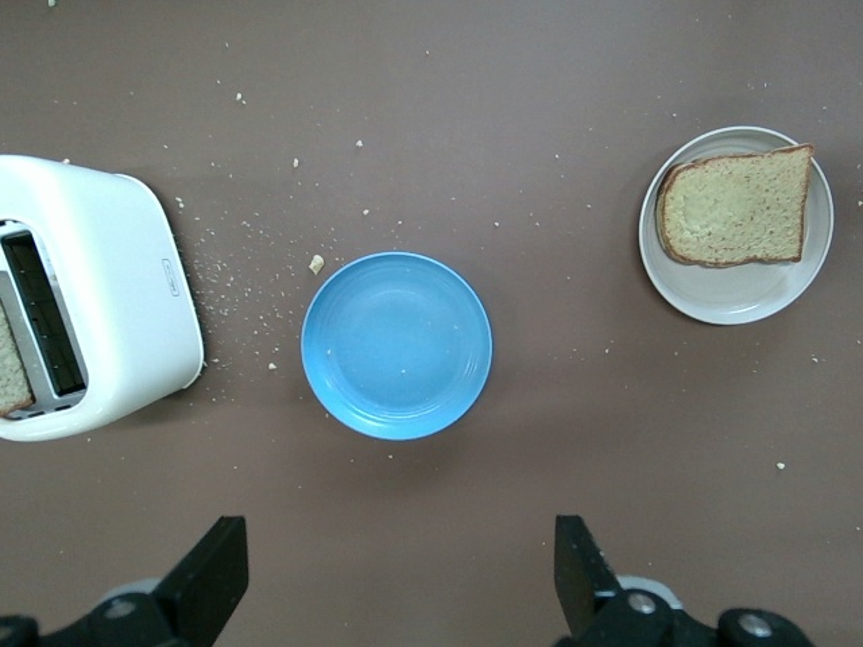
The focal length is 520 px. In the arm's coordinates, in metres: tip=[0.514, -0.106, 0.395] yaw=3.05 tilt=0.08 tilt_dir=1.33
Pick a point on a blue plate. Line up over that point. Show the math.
Blue plate: pixel (397, 330)
Spot straight below the gripper: (431, 324)
Gap right in the picture ≈ -0.037 m
Gap up in the picture ≈ -0.006 m
Picture right, in the arm's axes = (cos(yaw), sin(yaw)) = (cos(3.05), sin(3.05)) = (-0.996, 0.091)
Picture up, in the arm's axes = (-sin(yaw), cos(yaw)) = (-0.091, -0.996)
Move = gap right × picture right + gap up × picture up = -0.037 × (-0.996, 0.091) + (-0.006) × (-0.091, -0.996) = (0.037, 0.003) m
Target = tip + move = (0.514, -0.106) + (0.037, 0.003) = (0.551, -0.103) m
Length of the move = √(0.037² + 0.003²) = 0.037 m
Lined up to begin with (within 0.02 m)? 0.037 ≥ 0.02, so no
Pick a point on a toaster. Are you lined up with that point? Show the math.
Toaster: pixel (95, 289)
Spot straight below the gripper: (431, 324)
Gap right in the picture ≈ -0.261 m
Gap up in the picture ≈ 0.055 m
Picture right, in the arm's axes = (cos(yaw), sin(yaw)) = (cos(3.05), sin(3.05)) = (-0.996, 0.091)
Picture up, in the arm's axes = (-sin(yaw), cos(yaw)) = (-0.091, -0.996)
Move = gap right × picture right + gap up × picture up = -0.261 × (-0.996, 0.091) + 0.055 × (-0.091, -0.996) = (0.255, -0.079) m
Target = tip + move = (0.514, -0.106) + (0.255, -0.079) = (0.769, -0.185) m
Length of the move = √(0.255² + (-0.079)²) = 0.267 m
Lined up (within 0.02 m)? 0.267 ≥ 0.02, so no
